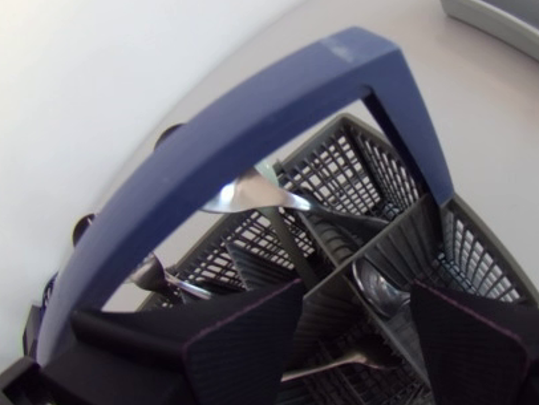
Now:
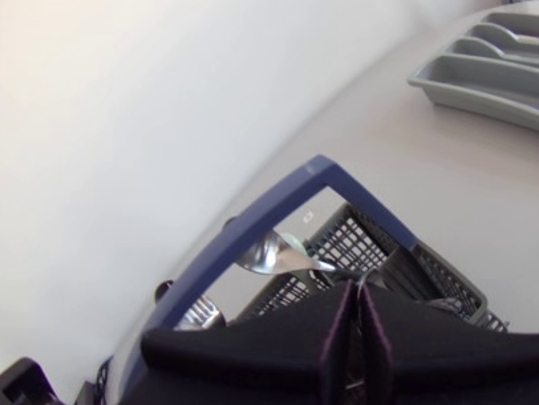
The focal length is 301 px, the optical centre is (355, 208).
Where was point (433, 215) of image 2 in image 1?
hidden
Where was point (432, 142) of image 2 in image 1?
[443, 57]
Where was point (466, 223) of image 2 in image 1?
[479, 165]
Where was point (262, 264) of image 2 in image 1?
[217, 200]
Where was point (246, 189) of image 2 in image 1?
[205, 80]
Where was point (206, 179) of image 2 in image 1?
[161, 68]
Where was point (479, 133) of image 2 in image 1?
[503, 62]
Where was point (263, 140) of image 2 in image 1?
[233, 26]
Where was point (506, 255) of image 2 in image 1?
[523, 217]
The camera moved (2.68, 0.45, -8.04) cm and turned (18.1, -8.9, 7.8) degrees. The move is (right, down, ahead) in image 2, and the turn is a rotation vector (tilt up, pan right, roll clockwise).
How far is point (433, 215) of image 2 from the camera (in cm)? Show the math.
In image 1: hidden, so can't triangulate
Depth ≈ 34.7 cm
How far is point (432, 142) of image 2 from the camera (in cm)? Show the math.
In image 1: (443, 57)
Lens distortion: too large to triangulate
Depth ≈ 42.3 cm
